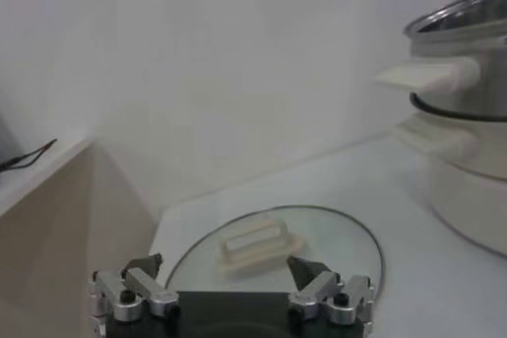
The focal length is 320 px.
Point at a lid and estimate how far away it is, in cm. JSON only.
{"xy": [234, 261], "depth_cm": 39.9}
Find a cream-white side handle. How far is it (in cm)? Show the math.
Pixel: (444, 75)
Edge pixels: (378, 75), (479, 75)
Size in pixels = 479 - 378 = 101 px
Real size: about 8.4 cm
Depth = focal length * real size / size in pixels = 320 * 8.4 / 101 = 26.6 cm
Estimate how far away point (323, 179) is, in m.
0.562
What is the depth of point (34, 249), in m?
0.765
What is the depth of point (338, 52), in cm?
56.6
